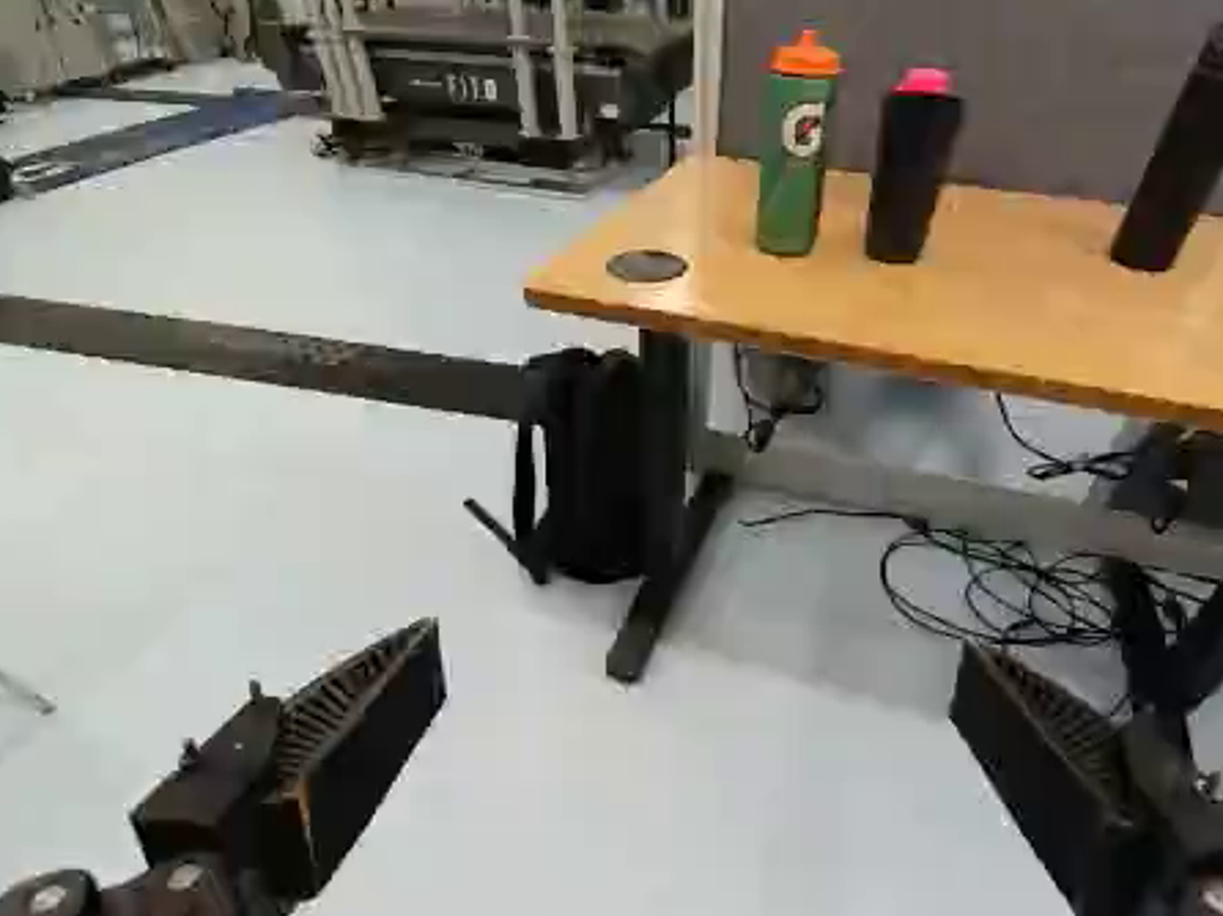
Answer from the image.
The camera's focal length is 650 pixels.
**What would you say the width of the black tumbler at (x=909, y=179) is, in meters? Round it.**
0.08 m

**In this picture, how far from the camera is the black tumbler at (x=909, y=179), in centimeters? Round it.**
71 cm

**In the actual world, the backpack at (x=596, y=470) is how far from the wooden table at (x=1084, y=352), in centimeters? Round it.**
80 cm

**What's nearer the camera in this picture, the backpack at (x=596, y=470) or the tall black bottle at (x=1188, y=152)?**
the tall black bottle

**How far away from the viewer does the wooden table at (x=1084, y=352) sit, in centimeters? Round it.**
62 cm

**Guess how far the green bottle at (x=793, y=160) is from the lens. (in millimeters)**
713 mm

